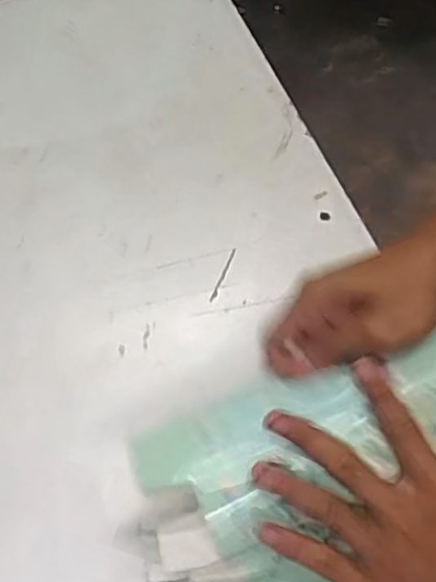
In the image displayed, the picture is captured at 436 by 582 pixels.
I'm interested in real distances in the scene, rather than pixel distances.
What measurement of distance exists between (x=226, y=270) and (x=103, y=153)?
0.19 m

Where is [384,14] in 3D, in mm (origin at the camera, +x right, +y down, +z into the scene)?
(470, -776, 1646)

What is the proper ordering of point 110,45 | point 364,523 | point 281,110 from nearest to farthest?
point 364,523
point 281,110
point 110,45

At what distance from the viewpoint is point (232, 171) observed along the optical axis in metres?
0.57

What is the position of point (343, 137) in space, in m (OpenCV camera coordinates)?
(0.274, -0.333, 1.302)

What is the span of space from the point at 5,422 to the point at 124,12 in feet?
1.60

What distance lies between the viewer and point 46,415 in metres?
0.47

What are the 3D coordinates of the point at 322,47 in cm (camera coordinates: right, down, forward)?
(26.6, -61.7, 149.0)

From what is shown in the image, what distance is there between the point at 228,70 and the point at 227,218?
18.6 cm

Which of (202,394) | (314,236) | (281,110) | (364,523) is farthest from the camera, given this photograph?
(281,110)

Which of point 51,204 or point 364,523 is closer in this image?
point 364,523

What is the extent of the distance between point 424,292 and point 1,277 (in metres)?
0.35

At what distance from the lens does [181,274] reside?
1.691ft

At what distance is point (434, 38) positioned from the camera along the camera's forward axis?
1.58 meters

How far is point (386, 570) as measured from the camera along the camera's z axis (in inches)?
12.77

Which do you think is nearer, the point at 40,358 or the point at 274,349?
the point at 274,349

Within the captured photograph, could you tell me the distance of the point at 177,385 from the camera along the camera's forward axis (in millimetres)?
469

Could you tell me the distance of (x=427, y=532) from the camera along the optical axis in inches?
12.83

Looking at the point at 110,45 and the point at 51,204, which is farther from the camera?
the point at 110,45

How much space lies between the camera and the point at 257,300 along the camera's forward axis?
0.49 metres

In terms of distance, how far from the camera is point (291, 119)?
1.925ft

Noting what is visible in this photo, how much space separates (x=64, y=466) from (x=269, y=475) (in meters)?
0.18

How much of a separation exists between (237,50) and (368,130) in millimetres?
761
